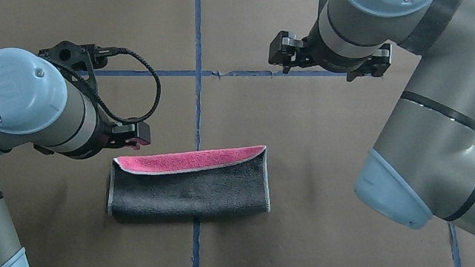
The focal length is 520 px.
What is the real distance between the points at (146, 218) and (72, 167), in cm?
14.8
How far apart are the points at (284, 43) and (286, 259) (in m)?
0.337
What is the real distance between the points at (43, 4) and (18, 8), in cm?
4.6
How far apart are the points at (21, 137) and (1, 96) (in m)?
0.056
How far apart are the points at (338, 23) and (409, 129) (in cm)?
12.8
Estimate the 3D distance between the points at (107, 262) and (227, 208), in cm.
20.0
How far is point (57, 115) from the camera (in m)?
0.495
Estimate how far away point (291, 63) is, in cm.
68.7
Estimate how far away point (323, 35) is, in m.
0.560
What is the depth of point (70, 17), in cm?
93.5
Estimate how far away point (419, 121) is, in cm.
45.6
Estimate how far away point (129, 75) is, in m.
0.894
